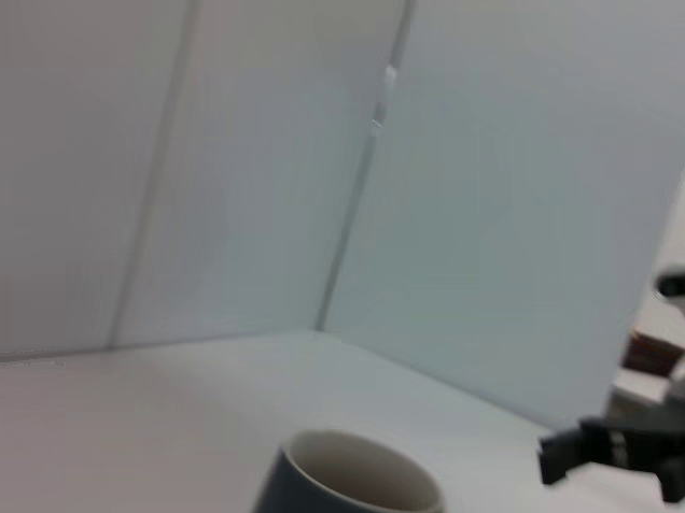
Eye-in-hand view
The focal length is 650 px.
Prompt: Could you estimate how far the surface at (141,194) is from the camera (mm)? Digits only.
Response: 578

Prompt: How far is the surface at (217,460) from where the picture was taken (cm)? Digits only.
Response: 48.5

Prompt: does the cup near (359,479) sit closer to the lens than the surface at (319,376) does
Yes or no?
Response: Yes

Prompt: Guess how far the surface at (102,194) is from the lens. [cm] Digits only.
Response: 54.5

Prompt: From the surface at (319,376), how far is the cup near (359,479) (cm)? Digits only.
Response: 43.5

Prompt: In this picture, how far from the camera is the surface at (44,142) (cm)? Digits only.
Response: 48.8

